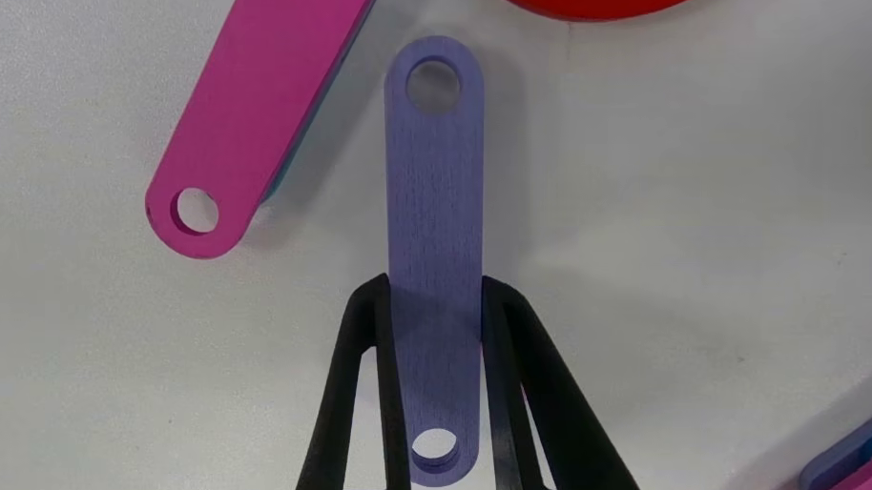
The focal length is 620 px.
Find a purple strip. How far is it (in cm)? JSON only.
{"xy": [434, 191], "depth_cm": 11.1}
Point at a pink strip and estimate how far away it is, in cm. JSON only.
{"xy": [254, 107], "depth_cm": 11.3}
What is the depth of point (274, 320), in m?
0.141
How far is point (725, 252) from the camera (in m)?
0.130
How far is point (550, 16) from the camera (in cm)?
11.3
